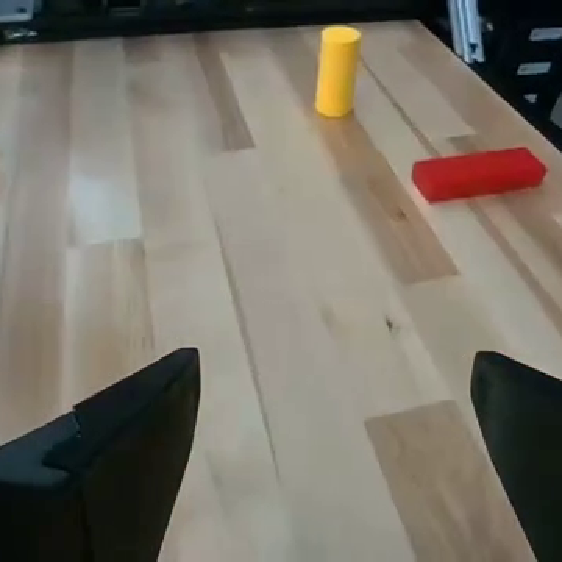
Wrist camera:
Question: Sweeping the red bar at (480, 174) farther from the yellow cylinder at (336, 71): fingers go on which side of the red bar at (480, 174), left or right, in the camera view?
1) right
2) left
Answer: 2

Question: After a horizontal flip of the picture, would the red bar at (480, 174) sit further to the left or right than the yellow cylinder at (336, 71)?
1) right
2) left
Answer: 2

